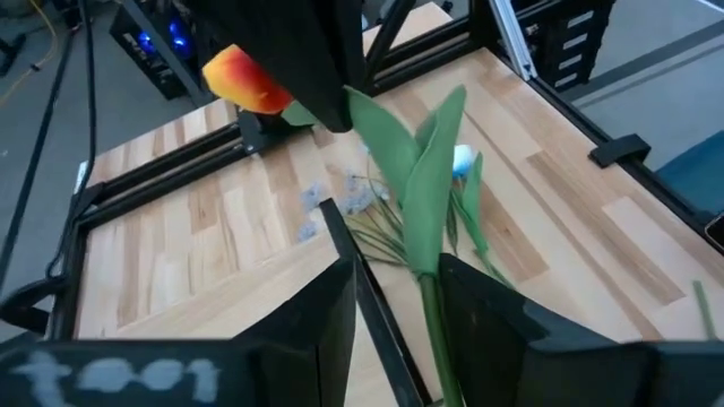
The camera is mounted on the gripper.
measured distance pixel <201, 51> to the orange-red tulip @ <244, 83>: 238.3 cm
front-most of pixel <118, 268>, the orange-red tulip @ <244, 83>: the orange-red tulip @ <244, 83>
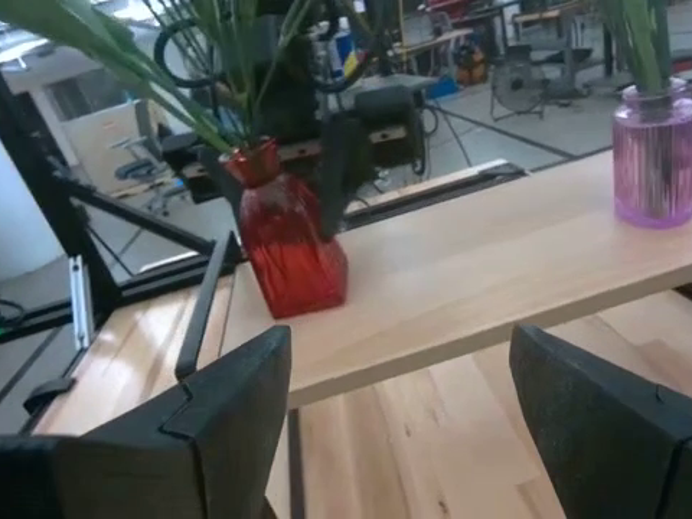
measured distance the purple vase @ <655, 156> to the shelf @ <515, 290>: 11.6 cm
front-most of pixel <547, 188>, the purple vase @ <655, 156>: the purple vase @ <655, 156>
